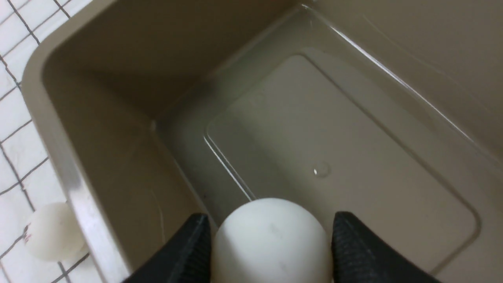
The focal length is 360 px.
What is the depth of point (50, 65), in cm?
21.5
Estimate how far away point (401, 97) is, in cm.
24.5
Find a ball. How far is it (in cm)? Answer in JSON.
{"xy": [271, 246], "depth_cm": 9.8}
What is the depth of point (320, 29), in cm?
27.9
